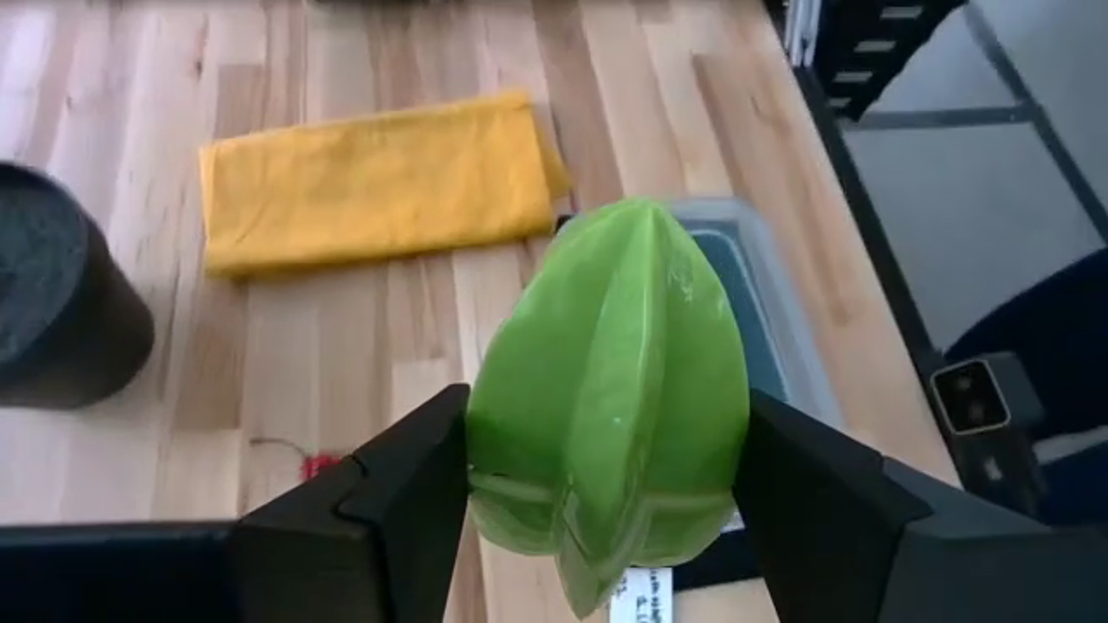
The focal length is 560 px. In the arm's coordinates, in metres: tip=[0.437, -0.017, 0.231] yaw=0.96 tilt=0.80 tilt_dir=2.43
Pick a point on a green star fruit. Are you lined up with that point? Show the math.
Green star fruit: at (610, 397)
Spot straight below the gripper: (609, 414)
Gap right in the picture ≈ -0.004 m
Gap up in the picture ≈ -0.004 m
Picture right, in the arm's axes = (cos(yaw), sin(yaw)) = (cos(0.96), sin(0.96)) = (0.574, 0.819)
Picture up, in the arm's axes = (-sin(yaw), cos(yaw)) = (-0.819, 0.574)
Move = gap right × picture right + gap up × picture up = -0.004 × (0.574, 0.819) + (-0.004) × (-0.819, 0.574) = (0.001, -0.006) m
Target = tip + move = (0.437, -0.017) + (0.001, -0.006) = (0.438, -0.023) m
Length of the move = √(0.001² + (-0.006)²) = 0.006 m
Lined up (within 0.02 m)? 0.006 < 0.02, so yes
